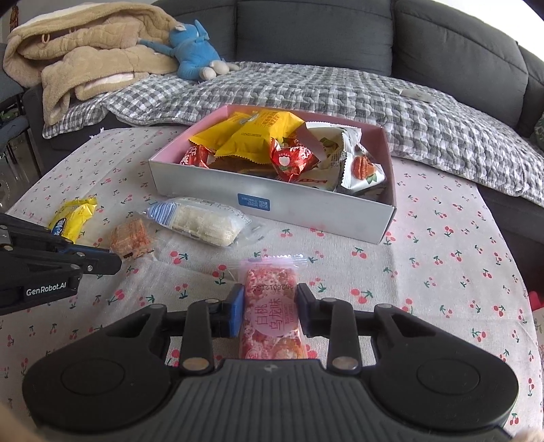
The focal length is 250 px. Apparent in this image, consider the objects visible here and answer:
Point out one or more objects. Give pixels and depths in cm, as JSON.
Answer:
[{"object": "dark grey sofa", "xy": [306, 30], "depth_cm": 64.7}]

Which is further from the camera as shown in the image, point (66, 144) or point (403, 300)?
point (66, 144)

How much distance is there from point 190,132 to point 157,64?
616 mm

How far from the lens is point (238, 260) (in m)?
0.206

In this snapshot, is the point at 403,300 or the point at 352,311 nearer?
the point at 352,311

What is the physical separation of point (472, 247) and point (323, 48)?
76.8 cm

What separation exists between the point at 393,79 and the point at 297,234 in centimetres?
68.8

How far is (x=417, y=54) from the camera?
58.1 cm

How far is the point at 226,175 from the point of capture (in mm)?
224

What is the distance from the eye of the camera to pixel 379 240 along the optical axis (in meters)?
0.217

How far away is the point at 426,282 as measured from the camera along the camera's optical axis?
0.616ft

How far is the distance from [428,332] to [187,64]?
824 mm

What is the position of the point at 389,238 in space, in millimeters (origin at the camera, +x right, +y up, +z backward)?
(116, -7, -226)

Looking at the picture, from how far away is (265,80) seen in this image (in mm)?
467

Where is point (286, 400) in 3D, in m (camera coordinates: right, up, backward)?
(0.003, -0.035, -0.044)

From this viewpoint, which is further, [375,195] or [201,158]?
[201,158]

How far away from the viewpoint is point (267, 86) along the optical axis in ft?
1.388

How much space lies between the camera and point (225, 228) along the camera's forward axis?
21.0cm
